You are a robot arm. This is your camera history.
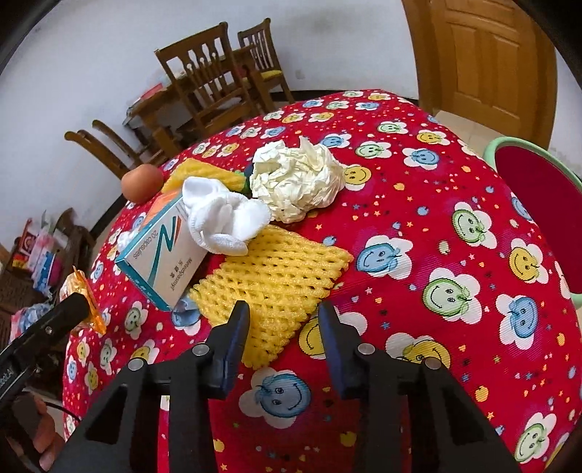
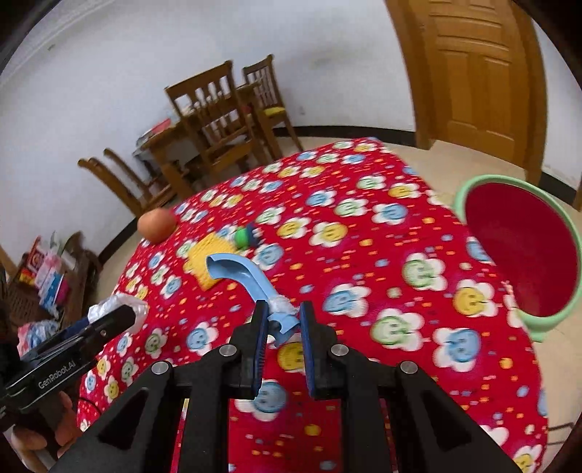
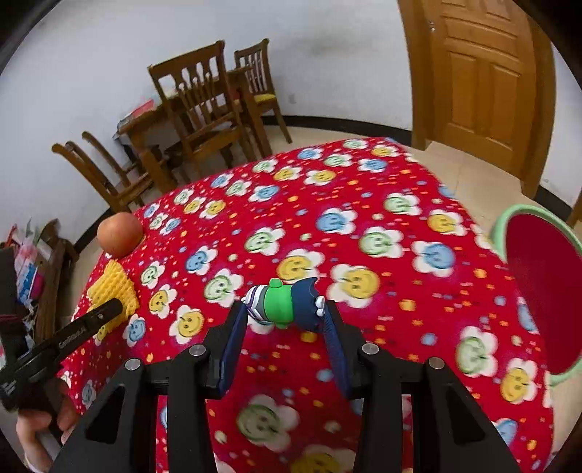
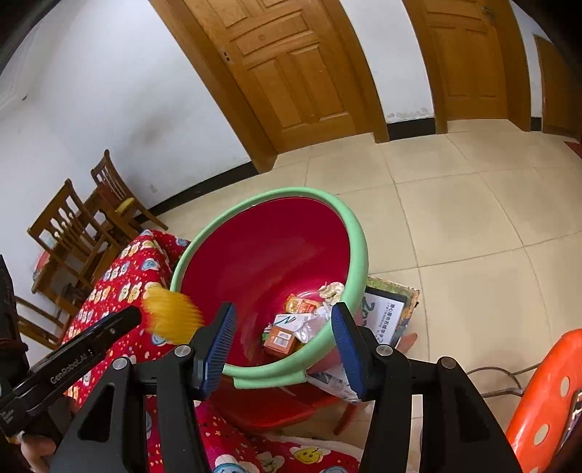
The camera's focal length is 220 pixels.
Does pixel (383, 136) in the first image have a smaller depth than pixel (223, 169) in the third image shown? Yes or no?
Yes.
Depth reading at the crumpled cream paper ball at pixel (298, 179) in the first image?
14.6 cm.
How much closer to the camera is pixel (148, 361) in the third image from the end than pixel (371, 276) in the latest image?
55.4 cm.
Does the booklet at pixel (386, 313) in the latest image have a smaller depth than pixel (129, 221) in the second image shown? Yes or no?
Yes.
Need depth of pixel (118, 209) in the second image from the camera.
196.5 cm.
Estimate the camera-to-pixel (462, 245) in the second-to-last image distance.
15.3 cm.
